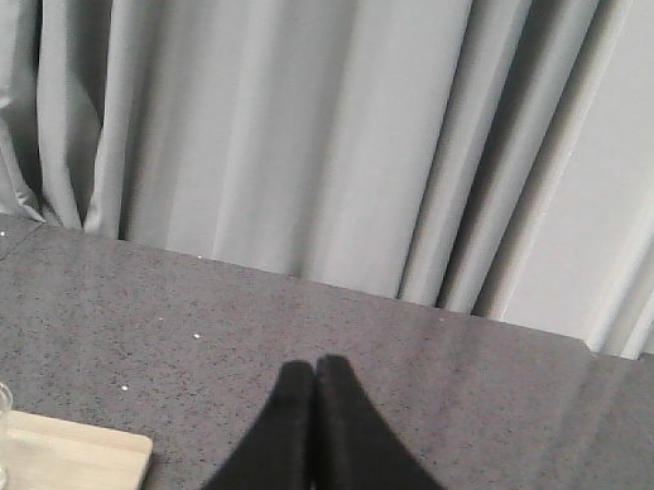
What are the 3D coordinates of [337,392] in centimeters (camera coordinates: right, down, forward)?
(0.2, 2.3, 9.9)

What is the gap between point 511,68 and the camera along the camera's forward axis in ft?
2.228

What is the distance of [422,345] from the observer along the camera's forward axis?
677 millimetres

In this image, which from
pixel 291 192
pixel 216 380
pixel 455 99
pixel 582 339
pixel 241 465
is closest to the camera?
pixel 241 465

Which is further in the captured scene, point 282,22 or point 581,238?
point 581,238

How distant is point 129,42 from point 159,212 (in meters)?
0.204

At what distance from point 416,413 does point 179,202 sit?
37.4 cm

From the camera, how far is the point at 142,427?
1.545 ft

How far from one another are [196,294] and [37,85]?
0.280 meters

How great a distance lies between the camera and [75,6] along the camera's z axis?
62.4cm

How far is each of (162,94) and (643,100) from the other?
1.718ft

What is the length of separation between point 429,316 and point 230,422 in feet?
1.055

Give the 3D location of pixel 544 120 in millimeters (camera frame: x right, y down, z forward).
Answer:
(239, -137, 683)

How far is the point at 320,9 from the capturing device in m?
0.644

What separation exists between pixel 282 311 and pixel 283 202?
13.1 cm

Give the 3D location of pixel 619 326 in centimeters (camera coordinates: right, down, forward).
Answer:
(35.3, 9.8, 75.9)

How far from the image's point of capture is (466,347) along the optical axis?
2.281 ft

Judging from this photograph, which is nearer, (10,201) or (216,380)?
(216,380)

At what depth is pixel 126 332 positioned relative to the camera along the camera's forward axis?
0.574m

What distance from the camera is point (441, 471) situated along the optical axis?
1.659ft

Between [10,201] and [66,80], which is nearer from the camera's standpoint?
[66,80]

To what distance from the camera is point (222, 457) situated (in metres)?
0.464

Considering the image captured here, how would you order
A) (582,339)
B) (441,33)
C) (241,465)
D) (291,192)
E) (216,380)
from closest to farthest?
(241,465) < (216,380) < (441,33) < (291,192) < (582,339)
